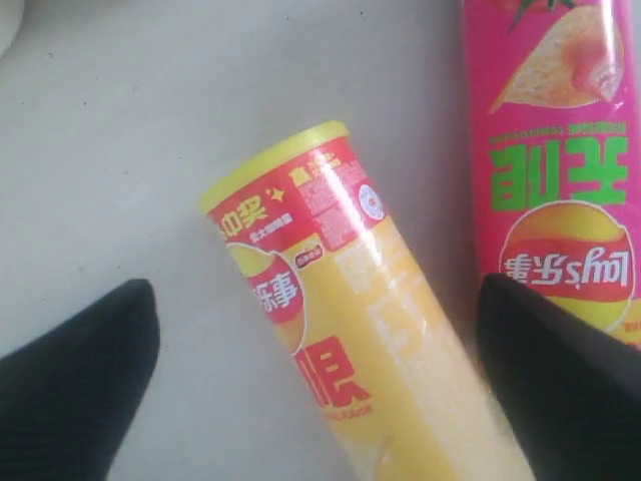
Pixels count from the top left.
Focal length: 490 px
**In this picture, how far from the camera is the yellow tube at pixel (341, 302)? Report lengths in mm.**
It's roughly 168 millimetres from the lens.

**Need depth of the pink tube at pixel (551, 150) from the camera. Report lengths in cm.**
Somewhere near 18.3 centimetres.

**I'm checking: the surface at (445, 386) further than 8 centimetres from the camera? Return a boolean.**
true

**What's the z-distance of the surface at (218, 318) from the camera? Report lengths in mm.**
I'd estimate 234 millimetres.

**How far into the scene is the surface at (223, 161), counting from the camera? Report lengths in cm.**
Roughly 23.9 centimetres.

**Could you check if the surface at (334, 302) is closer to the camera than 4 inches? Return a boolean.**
false

